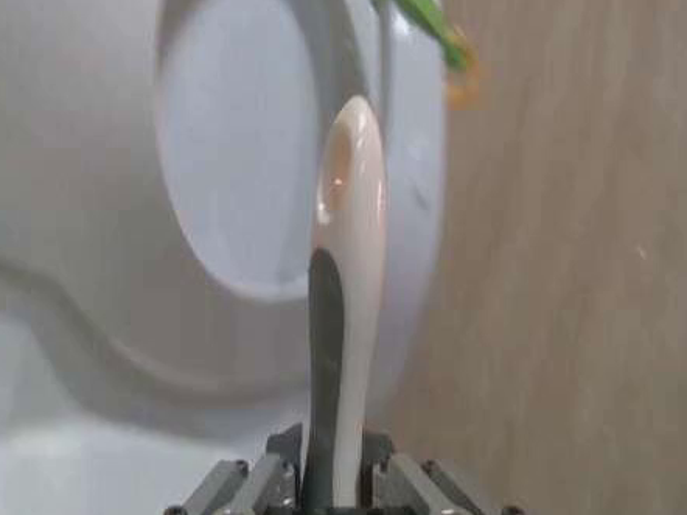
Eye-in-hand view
Prompt: What's the distance between the spot at (241,198) and the spot at (38,318)? Give it in metres. Return JSON.
Response: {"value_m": 0.187}

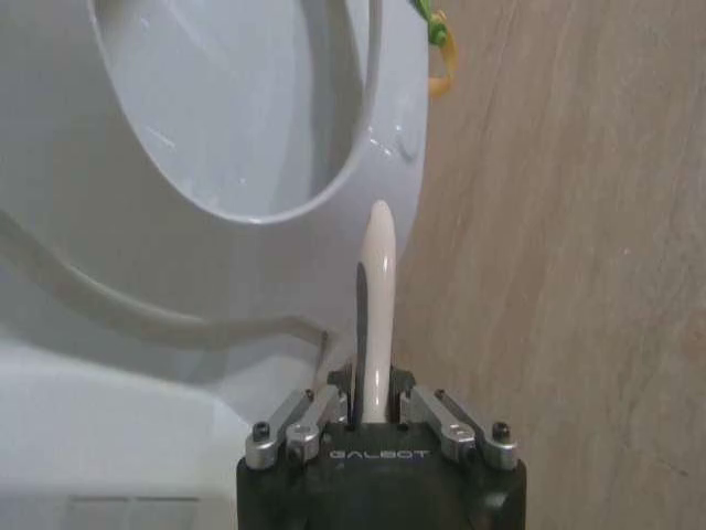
Prompt: What's the distance between the spot at (274,463) and the spot at (594,131)? Give it in metres. Return JSON.
Response: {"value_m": 0.649}

